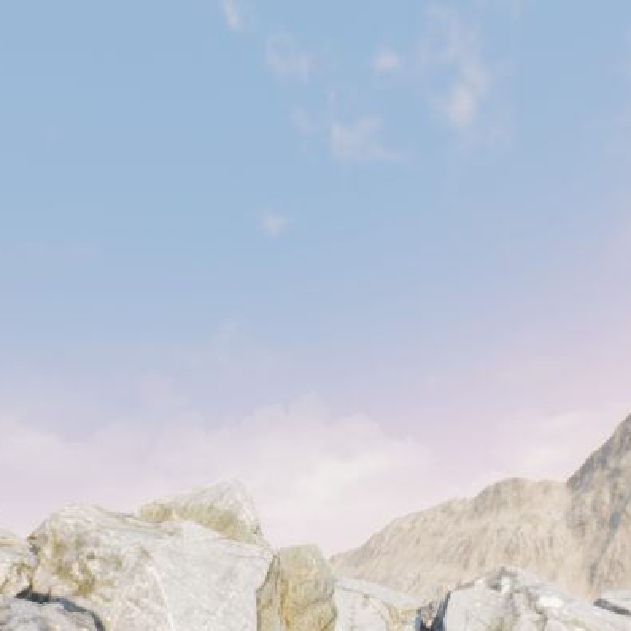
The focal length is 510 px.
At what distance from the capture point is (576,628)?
1218 centimetres

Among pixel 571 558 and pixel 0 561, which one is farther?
pixel 571 558

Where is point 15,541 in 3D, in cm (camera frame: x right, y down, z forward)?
(-897, 684, 1446)

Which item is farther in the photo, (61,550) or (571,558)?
(571,558)

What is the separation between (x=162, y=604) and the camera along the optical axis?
1158cm

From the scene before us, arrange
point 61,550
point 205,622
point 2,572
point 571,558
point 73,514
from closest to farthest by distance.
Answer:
1. point 205,622
2. point 2,572
3. point 61,550
4. point 73,514
5. point 571,558

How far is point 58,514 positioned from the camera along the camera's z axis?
49.5ft

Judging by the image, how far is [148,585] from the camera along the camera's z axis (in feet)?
39.9

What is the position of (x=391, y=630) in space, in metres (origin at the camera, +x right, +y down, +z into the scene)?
(2.38, 9.88, 14.61)

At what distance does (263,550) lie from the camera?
15.4m

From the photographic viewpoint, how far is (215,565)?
13.9 meters

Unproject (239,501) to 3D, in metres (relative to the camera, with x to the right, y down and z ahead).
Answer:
(-2.72, 6.75, 17.40)

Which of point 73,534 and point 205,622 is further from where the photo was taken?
point 73,534

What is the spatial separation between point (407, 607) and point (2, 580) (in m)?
12.2

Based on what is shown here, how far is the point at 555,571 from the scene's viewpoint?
236ft

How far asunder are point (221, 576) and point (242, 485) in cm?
490

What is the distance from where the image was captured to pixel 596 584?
62.9 metres

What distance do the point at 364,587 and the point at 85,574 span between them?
867cm

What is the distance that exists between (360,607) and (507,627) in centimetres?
454

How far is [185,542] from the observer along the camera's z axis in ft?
46.5

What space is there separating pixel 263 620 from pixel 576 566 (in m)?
75.5

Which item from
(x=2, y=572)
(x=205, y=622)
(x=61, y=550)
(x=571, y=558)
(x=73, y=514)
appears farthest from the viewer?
(x=571, y=558)

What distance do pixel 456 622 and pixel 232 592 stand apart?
6.30 metres
